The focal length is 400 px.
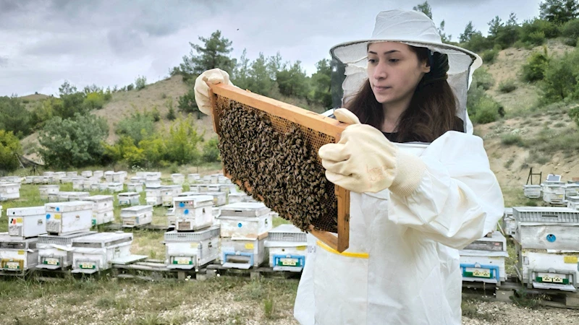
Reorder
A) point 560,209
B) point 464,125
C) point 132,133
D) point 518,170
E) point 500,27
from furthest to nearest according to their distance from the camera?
point 500,27 > point 132,133 > point 518,170 > point 560,209 > point 464,125

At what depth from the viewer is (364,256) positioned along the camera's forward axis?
1.72 metres

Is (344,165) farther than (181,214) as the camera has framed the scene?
No

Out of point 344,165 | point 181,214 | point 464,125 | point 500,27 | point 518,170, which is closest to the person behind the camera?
point 344,165

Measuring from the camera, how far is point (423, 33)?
178 centimetres

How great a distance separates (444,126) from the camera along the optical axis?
180cm

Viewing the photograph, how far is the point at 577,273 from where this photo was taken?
499 cm

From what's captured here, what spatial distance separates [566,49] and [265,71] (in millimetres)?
31175

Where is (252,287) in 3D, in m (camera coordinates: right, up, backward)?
(-0.54, -1.81, -5.71)

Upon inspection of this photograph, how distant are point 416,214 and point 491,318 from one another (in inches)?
174

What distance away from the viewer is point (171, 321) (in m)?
4.76

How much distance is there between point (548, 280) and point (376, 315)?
4.52 metres

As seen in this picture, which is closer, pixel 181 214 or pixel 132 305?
pixel 132 305

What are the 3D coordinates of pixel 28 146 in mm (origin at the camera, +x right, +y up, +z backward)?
(-25790, 1610, -39281)

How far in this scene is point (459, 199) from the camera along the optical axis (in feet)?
4.61

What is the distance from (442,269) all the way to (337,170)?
0.93 meters

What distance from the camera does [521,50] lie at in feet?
136

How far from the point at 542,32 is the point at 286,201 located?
49007mm

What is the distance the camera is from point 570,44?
1508 inches

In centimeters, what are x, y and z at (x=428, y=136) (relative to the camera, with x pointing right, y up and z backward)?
(62, 12, -176)

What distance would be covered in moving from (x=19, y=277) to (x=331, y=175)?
22.7ft

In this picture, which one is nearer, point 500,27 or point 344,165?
point 344,165

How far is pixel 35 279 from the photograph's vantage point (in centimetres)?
627
